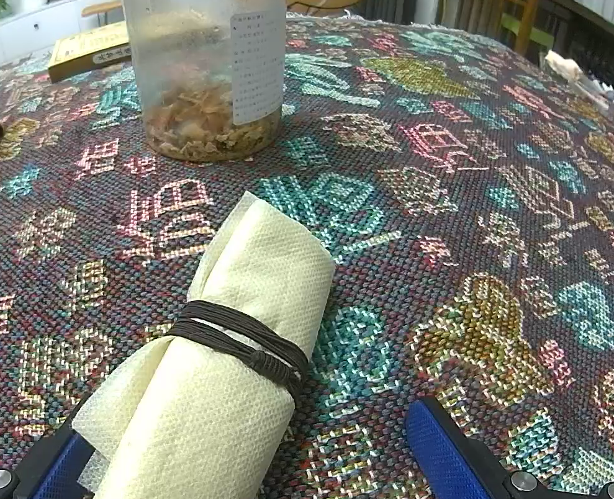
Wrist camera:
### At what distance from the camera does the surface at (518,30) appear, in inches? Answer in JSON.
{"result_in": 58.8}

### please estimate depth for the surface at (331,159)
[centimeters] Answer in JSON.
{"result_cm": 20.8}

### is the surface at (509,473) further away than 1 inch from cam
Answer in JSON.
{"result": true}

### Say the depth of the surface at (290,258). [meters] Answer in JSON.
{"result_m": 0.117}

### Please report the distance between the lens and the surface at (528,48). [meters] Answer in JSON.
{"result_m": 1.539}

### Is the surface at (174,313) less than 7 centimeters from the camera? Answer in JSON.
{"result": false}

